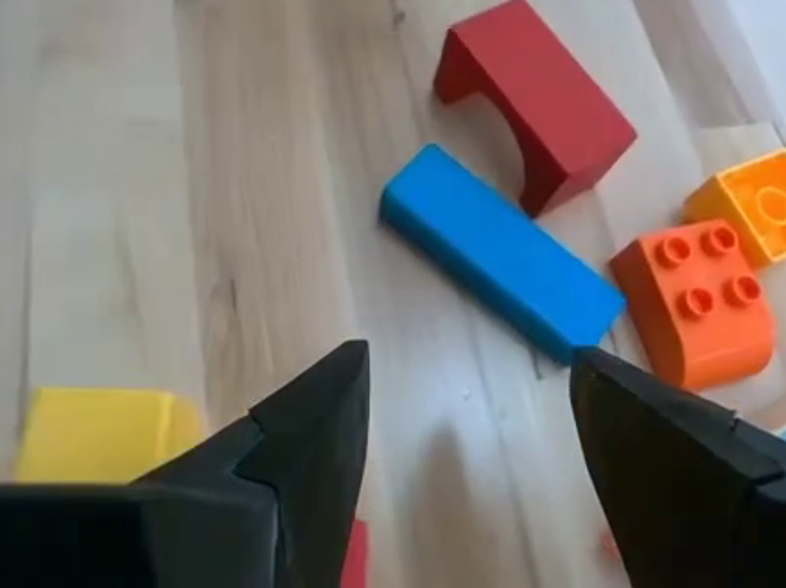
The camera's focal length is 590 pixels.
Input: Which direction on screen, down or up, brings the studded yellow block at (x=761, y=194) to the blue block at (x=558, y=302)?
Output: down
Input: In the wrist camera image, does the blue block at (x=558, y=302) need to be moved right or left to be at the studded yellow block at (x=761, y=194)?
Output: right
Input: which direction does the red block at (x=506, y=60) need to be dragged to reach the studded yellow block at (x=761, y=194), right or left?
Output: right
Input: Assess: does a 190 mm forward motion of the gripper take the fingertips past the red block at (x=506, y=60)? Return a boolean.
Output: true
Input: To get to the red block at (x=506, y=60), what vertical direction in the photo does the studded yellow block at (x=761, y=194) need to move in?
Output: up
